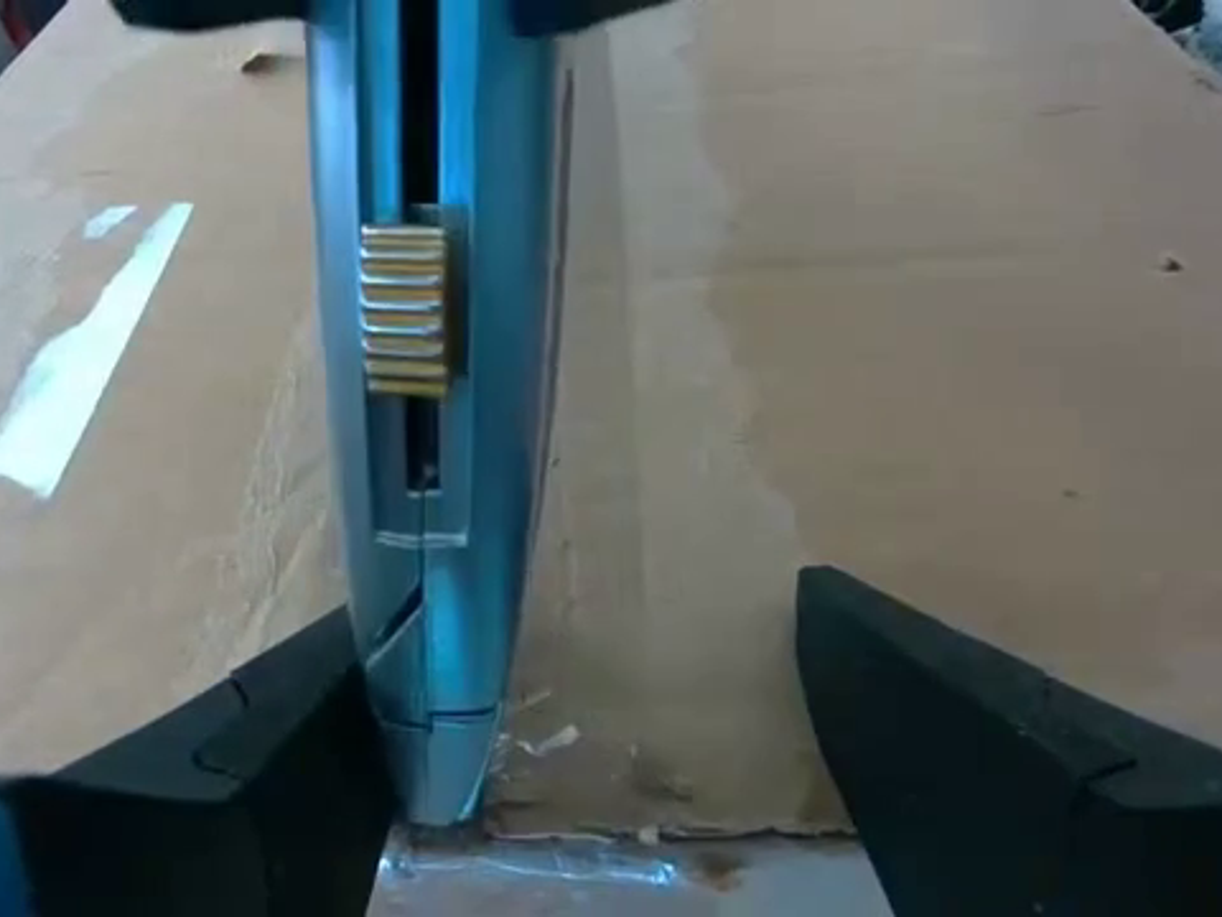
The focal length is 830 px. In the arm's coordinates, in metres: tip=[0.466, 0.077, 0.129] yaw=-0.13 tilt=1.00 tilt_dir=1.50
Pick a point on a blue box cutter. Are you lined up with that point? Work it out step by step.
Blue box cutter: pixel (423, 383)
Spot straight below the gripper: (614, 655)
Gap right in the picture ≈ -0.014 m
Gap up in the picture ≈ -0.008 m (measured parallel to the ground, though from here the point appears above the landing spot)
Picture right, in the arm's axes = (cos(yaw), sin(yaw)) = (cos(-0.13), sin(-0.13)) = (0.992, -0.130)
Picture up, in the arm's axes = (-sin(yaw), cos(yaw)) = (0.130, 0.992)
Move = gap right · picture right + gap up · picture up = -0.014 · (0.992, -0.130) + (-0.008) · (0.130, 0.992) = (-0.015, -0.006) m
New position = tip + move = (0.466, 0.077) + (-0.015, -0.006) = (0.451, 0.071) m
Length of the move = √((-0.015)² + (-0.006)²) = 0.016 m
Lined up (within 0.02 m)? 0.016 < 0.02, so yes
